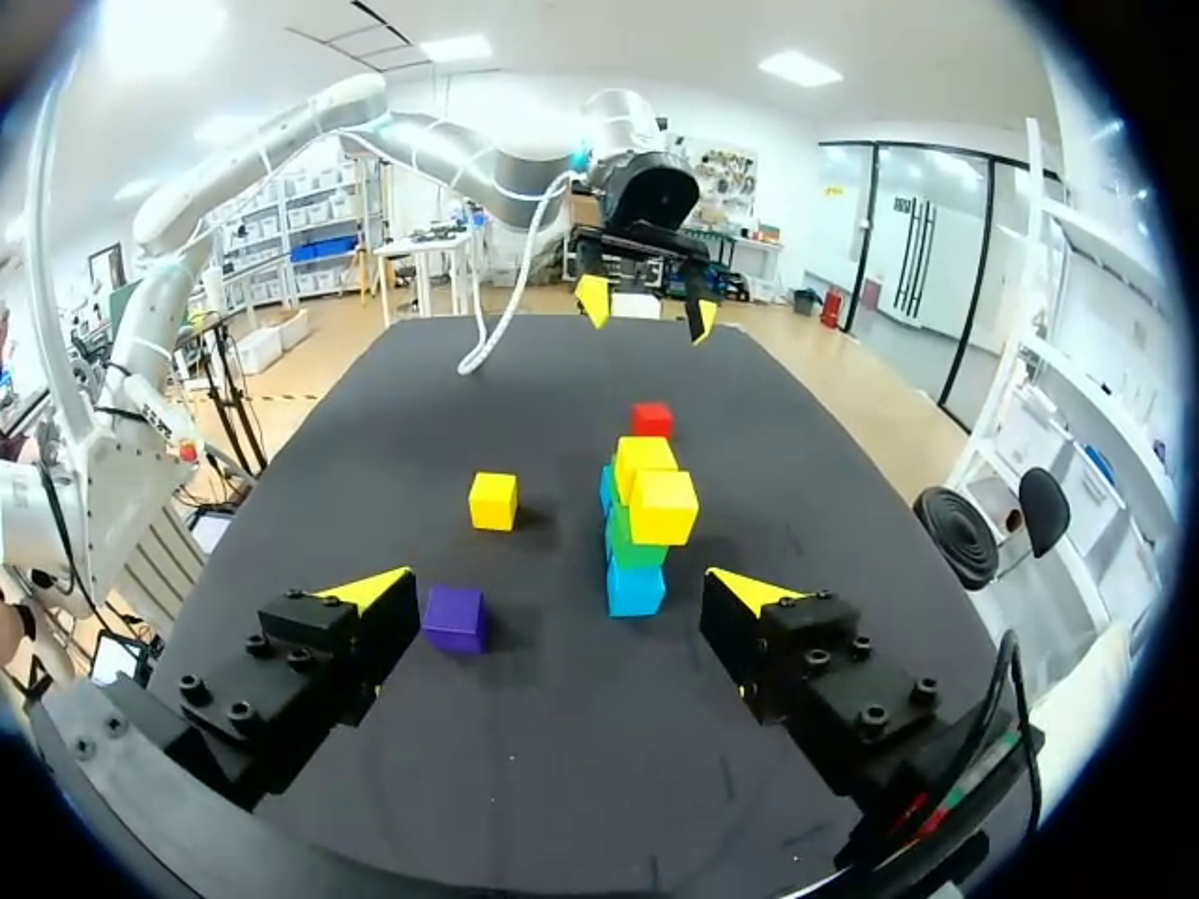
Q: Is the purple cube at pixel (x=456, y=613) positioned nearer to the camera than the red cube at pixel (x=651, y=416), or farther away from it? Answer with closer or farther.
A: closer
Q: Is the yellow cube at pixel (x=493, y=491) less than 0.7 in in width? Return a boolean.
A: False
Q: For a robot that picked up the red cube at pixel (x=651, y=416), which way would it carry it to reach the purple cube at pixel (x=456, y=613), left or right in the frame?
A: left
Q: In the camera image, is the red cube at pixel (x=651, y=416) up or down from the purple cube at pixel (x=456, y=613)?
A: up
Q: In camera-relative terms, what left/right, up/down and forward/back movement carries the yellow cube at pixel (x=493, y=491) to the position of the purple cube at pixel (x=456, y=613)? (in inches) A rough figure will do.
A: left: 0, down: 2, back: 3
